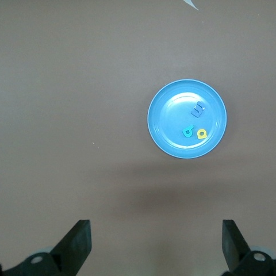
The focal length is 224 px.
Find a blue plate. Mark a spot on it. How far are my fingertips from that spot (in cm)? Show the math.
Where the fingertips would meet: pixel (157, 224), depth: about 16.4 cm
Blue plate: pixel (168, 114), depth: about 57.1 cm
Forward = object depth - fingertip depth = 57.1 - 16.4 = 40.7 cm
Right of the fingertips: about 0.4 cm
Down from the fingertips: about -12.8 cm
Distance = sqrt(forward^2 + right^2 + down^2) = sqrt(40.7^2 + 0.4^2 + (-12.8)^2) = 42.7 cm
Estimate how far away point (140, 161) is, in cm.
59.3
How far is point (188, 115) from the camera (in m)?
0.571
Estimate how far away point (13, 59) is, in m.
0.558
